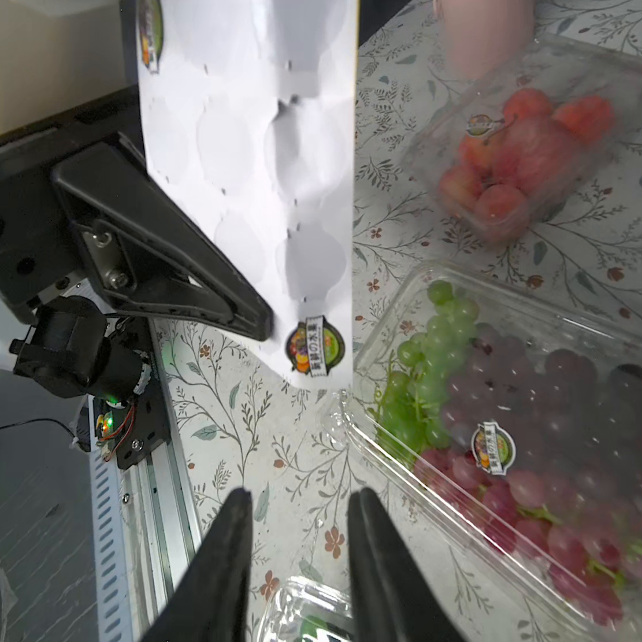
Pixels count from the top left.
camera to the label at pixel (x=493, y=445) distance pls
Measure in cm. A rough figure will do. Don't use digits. twenty centimetres
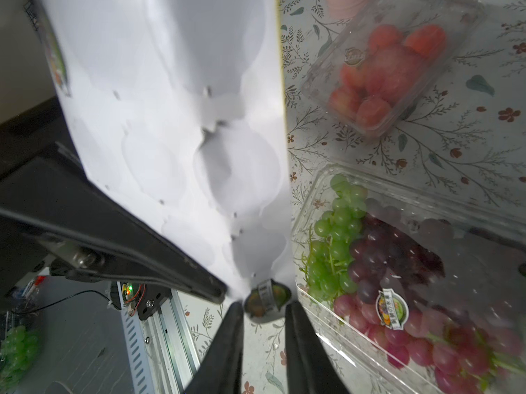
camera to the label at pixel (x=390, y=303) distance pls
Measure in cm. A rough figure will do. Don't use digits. seventeen centimetres
